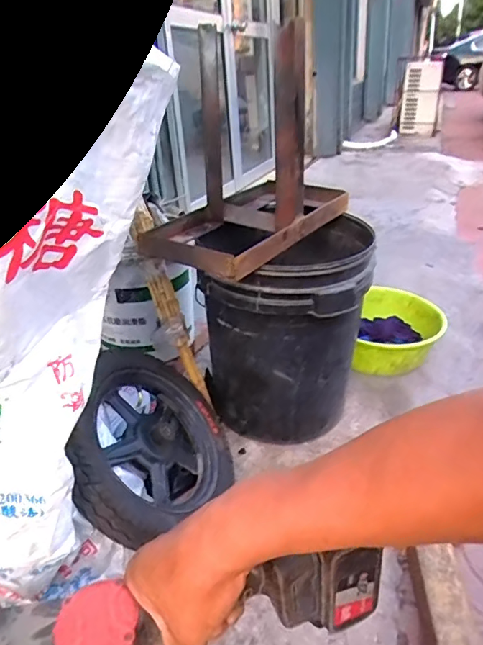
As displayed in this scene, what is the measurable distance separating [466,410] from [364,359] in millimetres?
956

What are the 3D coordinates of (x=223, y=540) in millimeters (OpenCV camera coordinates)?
(-12, 143, 311)

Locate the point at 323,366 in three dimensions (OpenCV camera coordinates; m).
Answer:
(0.158, 0.086, 0.921)

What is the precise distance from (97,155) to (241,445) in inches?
29.90

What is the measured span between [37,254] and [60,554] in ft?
1.393

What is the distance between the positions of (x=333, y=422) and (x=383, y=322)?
44.3 centimetres

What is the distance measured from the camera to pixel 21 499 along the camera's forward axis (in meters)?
0.530

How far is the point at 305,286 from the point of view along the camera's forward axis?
2.695ft

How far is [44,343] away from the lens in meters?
0.476

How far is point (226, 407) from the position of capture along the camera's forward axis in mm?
1027

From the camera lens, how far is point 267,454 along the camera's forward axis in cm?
100.5

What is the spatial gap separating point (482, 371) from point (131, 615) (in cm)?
127.0

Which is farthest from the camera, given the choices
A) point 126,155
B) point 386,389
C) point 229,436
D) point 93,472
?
point 386,389

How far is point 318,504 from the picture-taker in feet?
0.955

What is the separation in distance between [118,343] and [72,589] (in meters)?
0.555

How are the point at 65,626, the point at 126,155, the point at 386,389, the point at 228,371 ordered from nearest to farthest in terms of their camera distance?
the point at 65,626, the point at 126,155, the point at 228,371, the point at 386,389

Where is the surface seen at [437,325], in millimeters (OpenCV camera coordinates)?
(538, 9, 1307)

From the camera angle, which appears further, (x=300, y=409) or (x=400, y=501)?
(x=300, y=409)

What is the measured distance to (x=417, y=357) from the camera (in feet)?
4.019

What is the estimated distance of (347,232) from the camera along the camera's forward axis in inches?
40.15

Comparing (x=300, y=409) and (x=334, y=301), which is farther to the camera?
(x=300, y=409)

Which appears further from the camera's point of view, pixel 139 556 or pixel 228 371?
pixel 228 371

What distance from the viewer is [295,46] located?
709 millimetres
